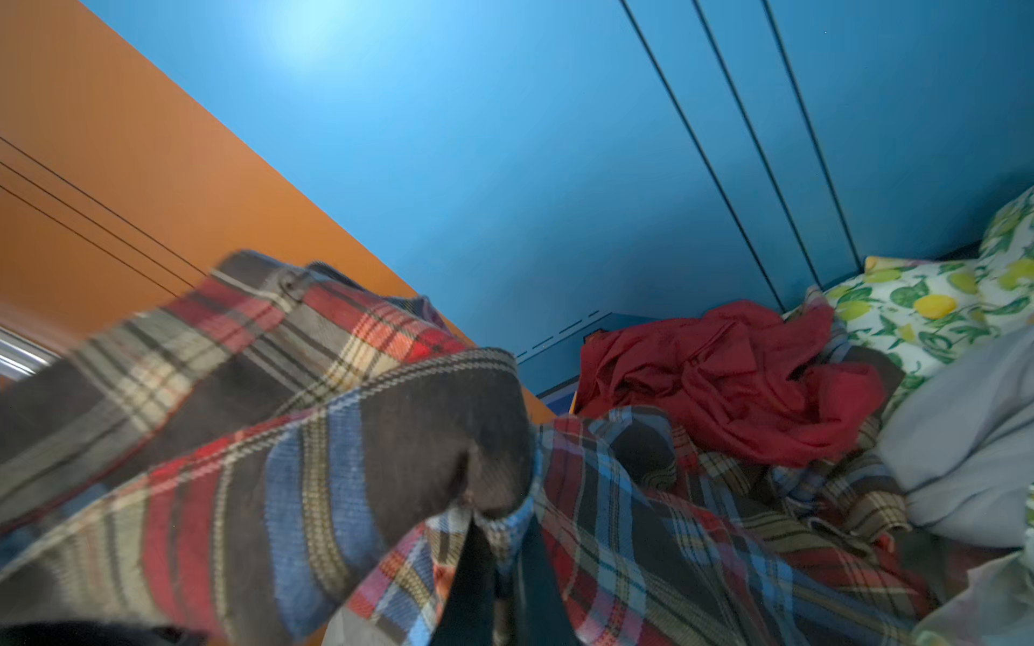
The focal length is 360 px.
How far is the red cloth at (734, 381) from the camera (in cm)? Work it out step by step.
Physical size: about 27.3 cm
Opposite edges: (582, 372), (884, 390)
Size in the image = sqrt((884 - 582)^2 + (390 - 372)^2) = 303 px
Distance = focal length * physical size / size in the image = 360 * 27.3 / 303 = 32.4 cm
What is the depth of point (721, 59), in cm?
27.9
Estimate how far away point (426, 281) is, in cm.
43.8
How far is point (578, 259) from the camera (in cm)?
39.8
